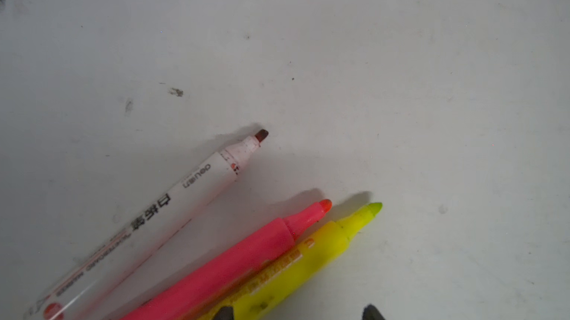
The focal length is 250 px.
<question>If this image were rotated a full 360 degrees, on which side of the pink marker seen at x=167, y=312 would the yellow marker seen at x=281, y=277 be, right or left?</question>
<answer>right</answer>
<question>If someone behind the camera can't find the pink marker seen at x=167, y=312, should I say check to the left or right of the yellow marker seen at x=281, y=277?</question>
<answer>left</answer>
